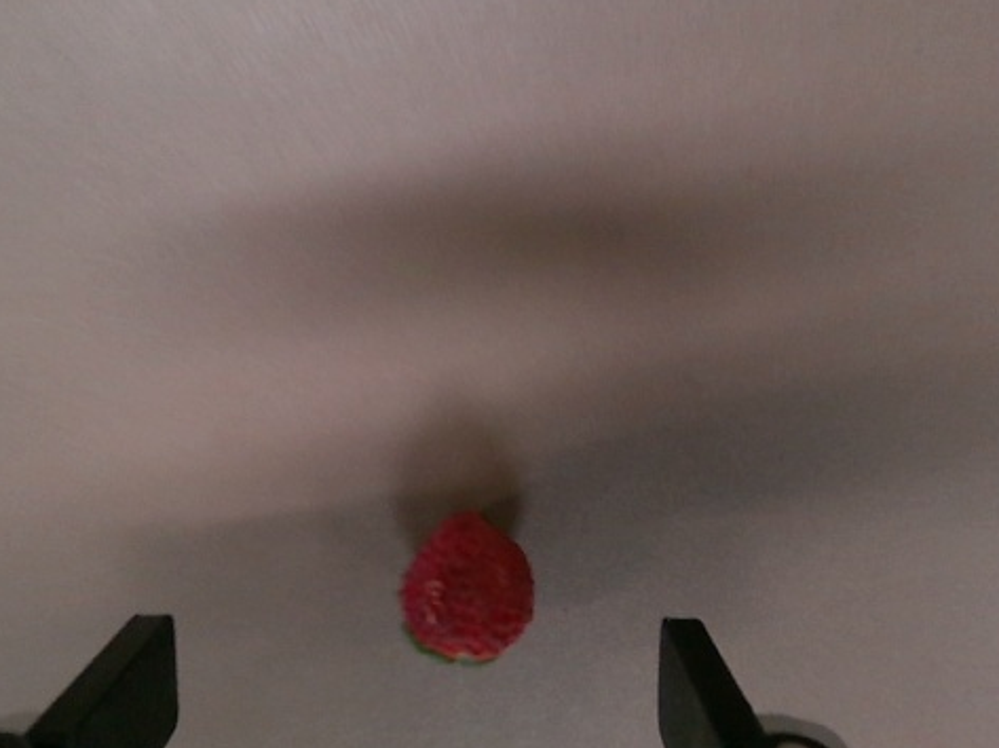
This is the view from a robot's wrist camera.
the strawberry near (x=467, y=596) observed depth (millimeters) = 179
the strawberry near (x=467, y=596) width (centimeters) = 2.9
